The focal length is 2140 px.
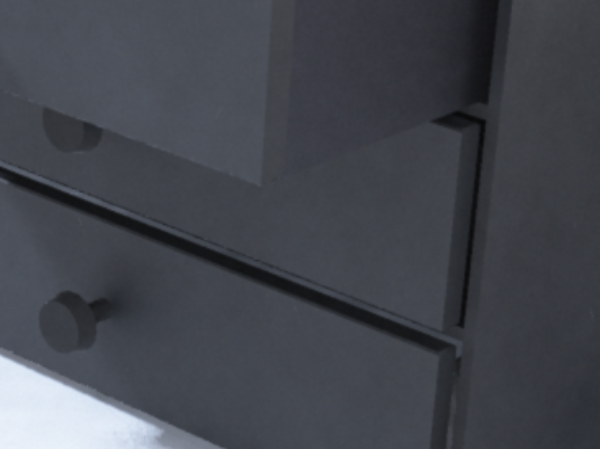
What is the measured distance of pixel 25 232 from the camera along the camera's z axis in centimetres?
96.8

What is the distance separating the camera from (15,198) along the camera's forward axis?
966 millimetres

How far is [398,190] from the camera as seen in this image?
2.703 feet

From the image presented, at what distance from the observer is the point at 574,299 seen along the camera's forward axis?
2.924 feet

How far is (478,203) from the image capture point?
32.10 inches

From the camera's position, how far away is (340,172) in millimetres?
840

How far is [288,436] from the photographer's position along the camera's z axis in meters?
0.897

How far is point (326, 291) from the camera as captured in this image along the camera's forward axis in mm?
1078

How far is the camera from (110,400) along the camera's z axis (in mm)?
974
